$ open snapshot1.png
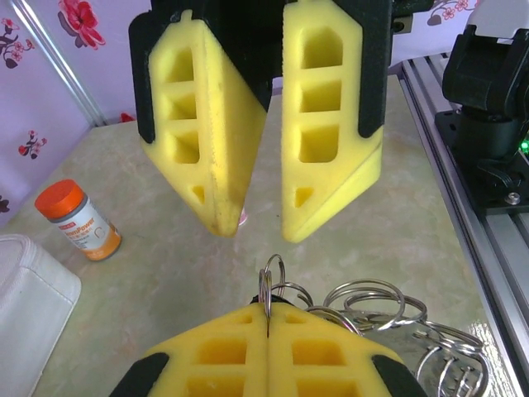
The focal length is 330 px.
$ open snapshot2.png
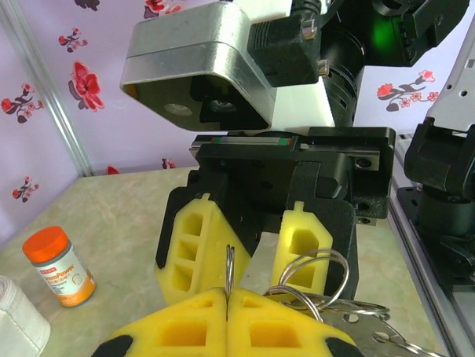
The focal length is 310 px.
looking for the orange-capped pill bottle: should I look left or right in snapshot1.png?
Left

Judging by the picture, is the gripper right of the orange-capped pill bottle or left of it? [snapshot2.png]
Right

